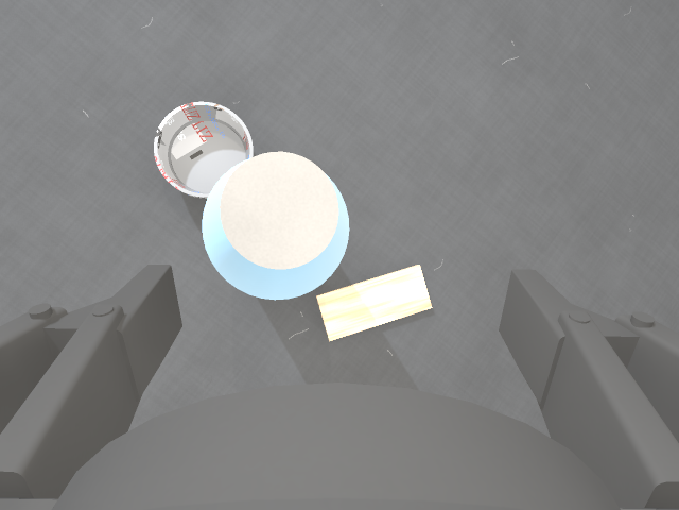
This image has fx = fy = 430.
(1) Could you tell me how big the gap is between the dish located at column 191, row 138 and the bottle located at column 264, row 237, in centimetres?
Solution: 1
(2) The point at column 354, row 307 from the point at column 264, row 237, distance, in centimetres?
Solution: 17
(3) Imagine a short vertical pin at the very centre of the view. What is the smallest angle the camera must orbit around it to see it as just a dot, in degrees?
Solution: 9
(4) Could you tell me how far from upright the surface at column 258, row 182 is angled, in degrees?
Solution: 90
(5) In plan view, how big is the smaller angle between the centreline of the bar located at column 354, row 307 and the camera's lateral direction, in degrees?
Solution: 16
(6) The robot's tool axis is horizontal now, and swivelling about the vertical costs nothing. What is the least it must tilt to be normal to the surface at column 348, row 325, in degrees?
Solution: 90
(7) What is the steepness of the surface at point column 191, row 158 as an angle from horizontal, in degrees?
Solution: 0
